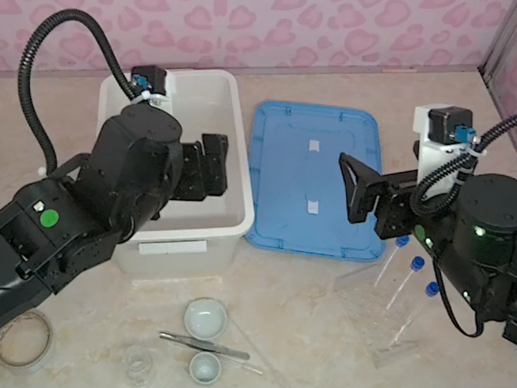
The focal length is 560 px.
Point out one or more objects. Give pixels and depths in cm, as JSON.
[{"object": "metal tweezers", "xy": [200, 343], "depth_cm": 85.8}, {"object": "small white ceramic dish", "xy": [205, 367], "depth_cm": 83.2}, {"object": "glass stirring rod", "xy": [241, 329], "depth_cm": 88.0}]
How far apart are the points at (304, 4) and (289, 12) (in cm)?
3.3
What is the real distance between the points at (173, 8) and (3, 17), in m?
0.349
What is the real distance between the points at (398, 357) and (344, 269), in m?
0.154
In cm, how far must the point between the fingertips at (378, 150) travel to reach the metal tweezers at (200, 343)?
41.9
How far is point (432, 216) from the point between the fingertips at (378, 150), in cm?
12.6
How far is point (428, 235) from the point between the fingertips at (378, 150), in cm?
13.8
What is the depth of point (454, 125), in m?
0.519
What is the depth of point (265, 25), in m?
1.172
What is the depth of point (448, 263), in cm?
51.5
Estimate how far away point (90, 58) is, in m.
1.244
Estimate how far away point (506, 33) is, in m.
1.177
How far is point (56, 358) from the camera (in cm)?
85.4
